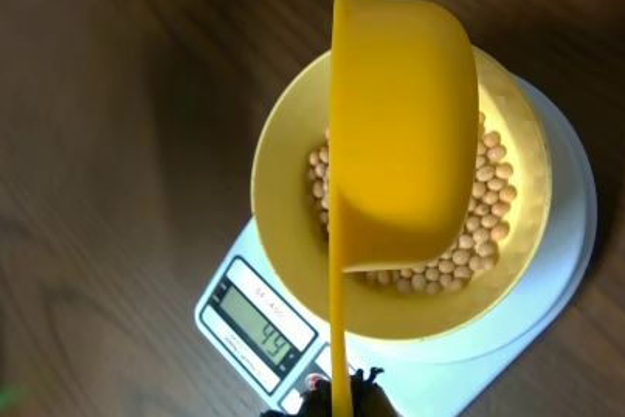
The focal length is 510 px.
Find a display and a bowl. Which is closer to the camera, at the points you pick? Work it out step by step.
Display: at (258, 327), depth ≈ 29.5 cm
Bowl: at (388, 315), depth ≈ 21.3 cm
Comparison: 21.3 < 29.5
Closer: bowl
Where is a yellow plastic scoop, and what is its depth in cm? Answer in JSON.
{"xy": [402, 143], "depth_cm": 10.2}
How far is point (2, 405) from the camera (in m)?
0.42
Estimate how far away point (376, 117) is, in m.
0.10
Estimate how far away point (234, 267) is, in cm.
29.5
